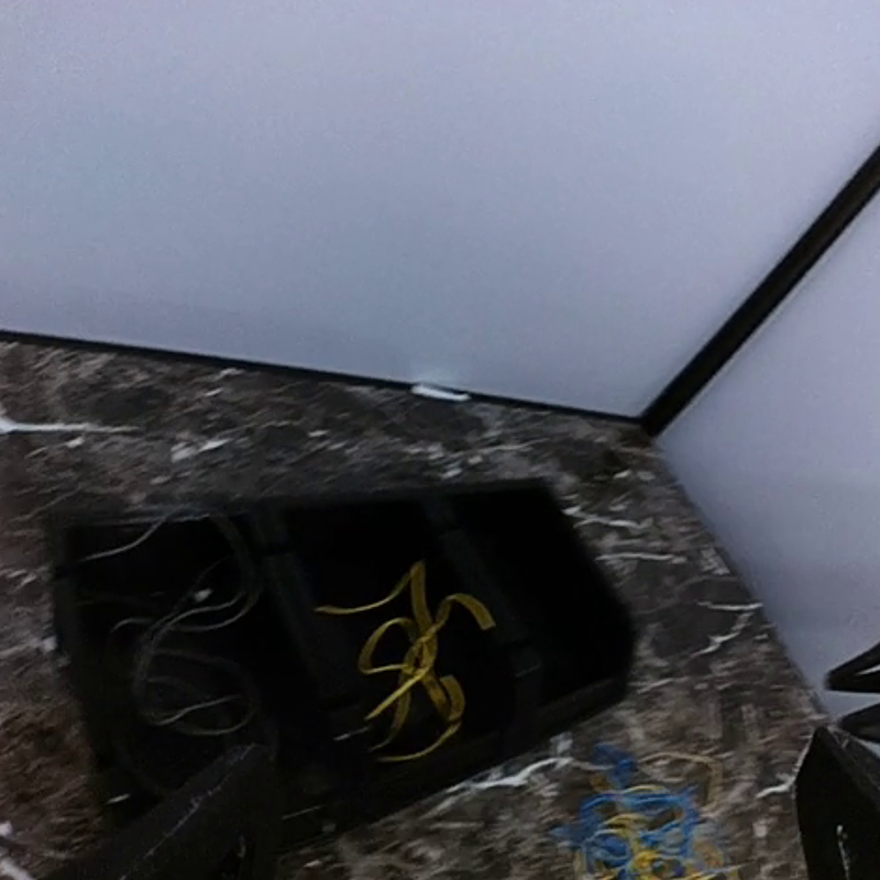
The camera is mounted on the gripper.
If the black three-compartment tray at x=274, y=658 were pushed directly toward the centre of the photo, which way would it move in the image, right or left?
Right
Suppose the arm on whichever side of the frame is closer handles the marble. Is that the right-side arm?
No
